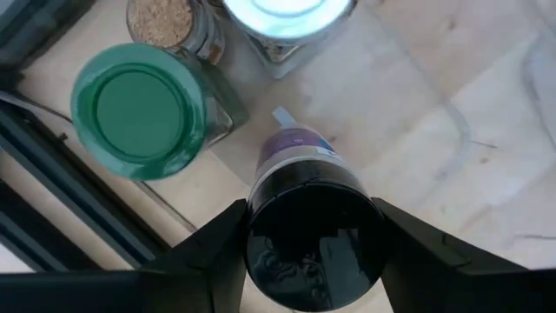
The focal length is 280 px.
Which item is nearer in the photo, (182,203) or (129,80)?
(129,80)

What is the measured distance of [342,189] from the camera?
2.96 inches

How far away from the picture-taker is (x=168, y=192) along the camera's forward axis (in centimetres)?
20.7

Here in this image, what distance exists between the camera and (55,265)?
194mm

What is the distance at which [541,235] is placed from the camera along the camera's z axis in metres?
0.222

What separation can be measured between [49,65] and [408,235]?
9.32 inches

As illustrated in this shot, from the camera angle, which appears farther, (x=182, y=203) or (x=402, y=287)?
(x=182, y=203)

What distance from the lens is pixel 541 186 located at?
0.213 metres

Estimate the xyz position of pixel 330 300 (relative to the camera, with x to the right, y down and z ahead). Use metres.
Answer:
(0.015, 0.042, 0.084)

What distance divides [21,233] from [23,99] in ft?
0.300

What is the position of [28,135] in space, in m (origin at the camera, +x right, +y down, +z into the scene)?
(-0.166, -0.016, 0.183)

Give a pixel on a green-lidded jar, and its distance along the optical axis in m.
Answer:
[139,111], 0.084 m

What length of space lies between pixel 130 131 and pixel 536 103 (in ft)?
0.841

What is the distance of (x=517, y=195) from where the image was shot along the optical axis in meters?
0.214

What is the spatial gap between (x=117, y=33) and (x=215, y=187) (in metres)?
0.122

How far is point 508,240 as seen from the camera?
22.2 cm

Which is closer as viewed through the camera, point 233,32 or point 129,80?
point 129,80

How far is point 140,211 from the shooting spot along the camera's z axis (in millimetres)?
209
